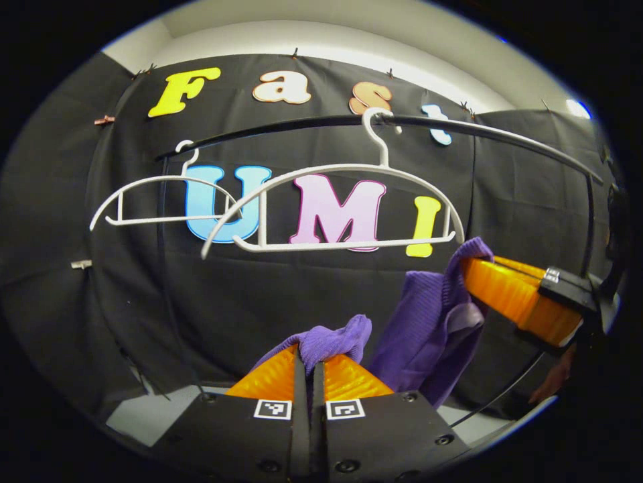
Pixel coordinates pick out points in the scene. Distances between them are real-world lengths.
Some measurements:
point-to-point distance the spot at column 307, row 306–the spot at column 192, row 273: 0.479 m
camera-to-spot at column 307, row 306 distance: 0.827 m
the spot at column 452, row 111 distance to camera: 0.834 m
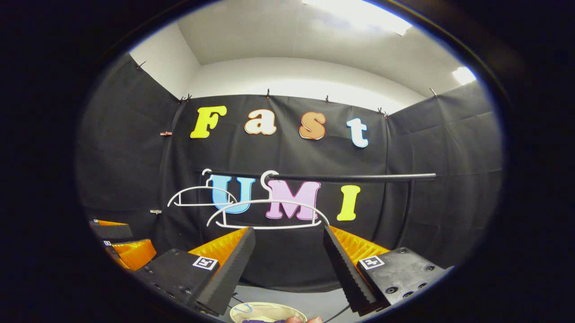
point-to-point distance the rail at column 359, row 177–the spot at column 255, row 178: 0.299 m
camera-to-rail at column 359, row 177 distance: 0.279 m
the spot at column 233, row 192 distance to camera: 0.883 m
